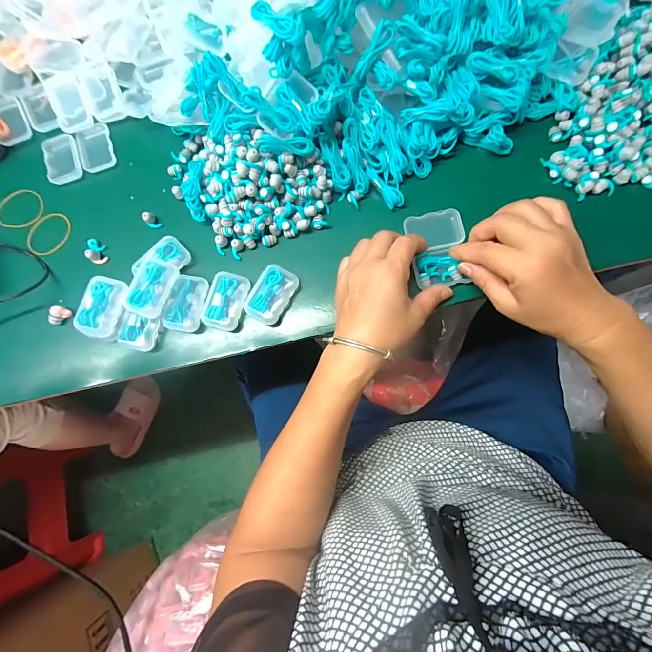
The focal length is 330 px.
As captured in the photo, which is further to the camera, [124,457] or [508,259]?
[124,457]

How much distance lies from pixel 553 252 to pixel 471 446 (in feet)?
0.79

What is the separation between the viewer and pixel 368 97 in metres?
0.33

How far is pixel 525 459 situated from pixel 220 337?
1.210 ft

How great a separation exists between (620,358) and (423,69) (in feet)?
1.00

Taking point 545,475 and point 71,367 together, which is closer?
point 71,367

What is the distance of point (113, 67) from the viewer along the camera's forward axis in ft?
1.24

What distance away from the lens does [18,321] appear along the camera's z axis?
0.34m

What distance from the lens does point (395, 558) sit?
23.9 centimetres

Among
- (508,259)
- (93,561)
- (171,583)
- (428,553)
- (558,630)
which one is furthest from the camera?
(93,561)

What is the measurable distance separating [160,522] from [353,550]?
100.0 cm

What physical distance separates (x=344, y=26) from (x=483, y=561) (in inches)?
18.25

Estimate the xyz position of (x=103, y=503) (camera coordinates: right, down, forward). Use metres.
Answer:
(-0.686, 0.547, 1.029)

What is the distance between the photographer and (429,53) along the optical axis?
1.025 feet

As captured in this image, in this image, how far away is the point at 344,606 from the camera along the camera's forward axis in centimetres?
21.7

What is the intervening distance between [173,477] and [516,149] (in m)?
1.13

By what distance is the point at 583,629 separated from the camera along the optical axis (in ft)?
0.58

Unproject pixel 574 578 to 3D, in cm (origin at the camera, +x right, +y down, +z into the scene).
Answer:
(15.9, 16.2, 21.4)

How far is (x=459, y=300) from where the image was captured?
326 mm

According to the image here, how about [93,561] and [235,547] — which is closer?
[235,547]

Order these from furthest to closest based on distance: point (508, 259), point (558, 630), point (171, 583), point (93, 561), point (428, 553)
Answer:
1. point (93, 561)
2. point (171, 583)
3. point (508, 259)
4. point (428, 553)
5. point (558, 630)

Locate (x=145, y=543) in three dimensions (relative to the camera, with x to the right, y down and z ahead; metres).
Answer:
(-0.543, 0.653, 1.003)

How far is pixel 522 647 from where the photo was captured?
17.0 cm
